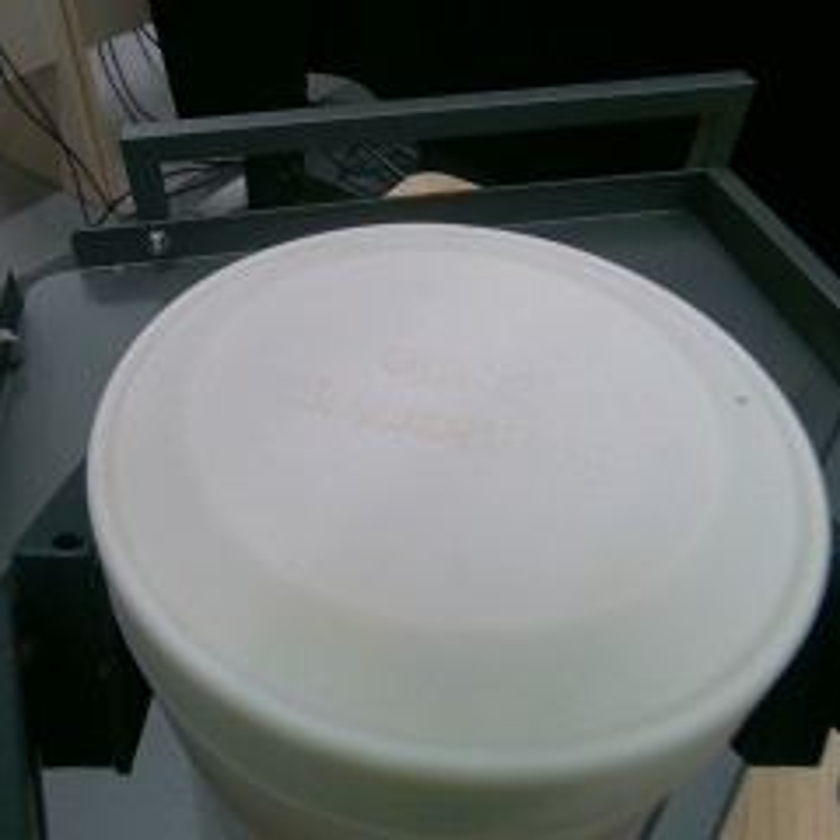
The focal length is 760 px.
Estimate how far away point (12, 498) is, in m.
0.260
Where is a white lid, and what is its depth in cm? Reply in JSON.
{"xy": [460, 516], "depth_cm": 7.1}
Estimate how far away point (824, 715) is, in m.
0.082
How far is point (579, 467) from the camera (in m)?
0.075
